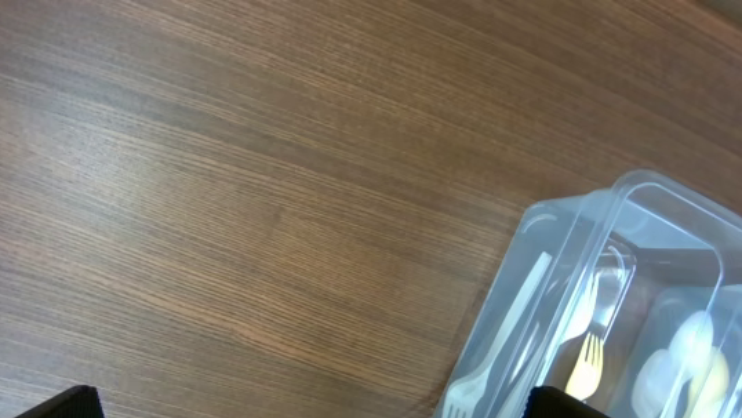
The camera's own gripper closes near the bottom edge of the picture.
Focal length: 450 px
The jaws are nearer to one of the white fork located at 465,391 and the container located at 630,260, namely the white fork.
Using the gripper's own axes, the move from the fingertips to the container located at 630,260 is 25.2 cm right, 9.3 cm down and 24.8 cm forward.
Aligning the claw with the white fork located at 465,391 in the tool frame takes 11.4 cm right and 17.9 cm down.
